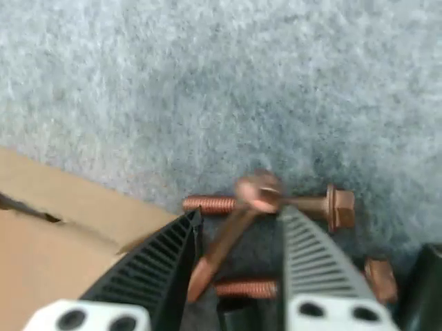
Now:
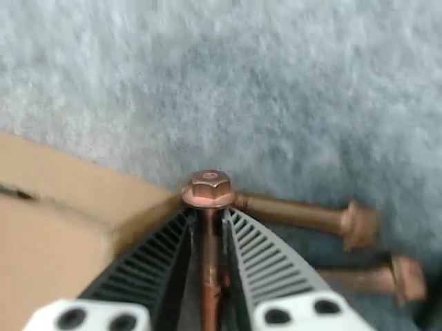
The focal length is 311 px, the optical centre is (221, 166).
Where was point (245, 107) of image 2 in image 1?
[228, 127]
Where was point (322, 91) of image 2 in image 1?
[293, 109]
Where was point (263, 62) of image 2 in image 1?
[241, 88]
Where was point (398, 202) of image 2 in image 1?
[370, 205]
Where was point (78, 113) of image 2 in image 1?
[91, 142]
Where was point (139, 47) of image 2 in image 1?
[139, 83]
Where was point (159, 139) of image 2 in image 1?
[158, 160]
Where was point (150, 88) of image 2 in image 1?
[149, 117]
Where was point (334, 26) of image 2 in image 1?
[298, 53]
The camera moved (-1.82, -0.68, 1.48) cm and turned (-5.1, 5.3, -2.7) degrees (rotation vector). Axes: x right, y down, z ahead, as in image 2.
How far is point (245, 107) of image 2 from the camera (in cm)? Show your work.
In image 1: (228, 127)
Lens distortion: small
Without the rotation = (228, 127) rotated by (5.1, -5.3, 2.7) degrees = (202, 98)
Disparity in x = 202 − 245 = -43 px
Pixels from centre = 202 − 221 = -19 px
Depth = (focal length × move right − pixels from centre × move ahead) / disparity = (311 × (-1.82) − (-19) × 1.48) / (-43) = (-566.02 − (-28.12)) / (-43) = -537.9 / (-43) = 12.5 cm
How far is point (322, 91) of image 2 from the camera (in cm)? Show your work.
In image 1: (293, 109)
Lens distortion: small
Without the rotation = (293, 109) rotated by (5.1, -5.3, 2.7) degrees = (268, 84)
Disparity in x = 268 − 322 = -54 px
Pixels from centre = 268 − 221 = 47 px
Depth = (focal length × move right − pixels from centre × move ahead) / disparity = (311 × (-1.82) − 47 × 1.48) / (-54) = (-566.02 − 69.56) / (-54) = -635.58 / (-54) = 11.8 cm
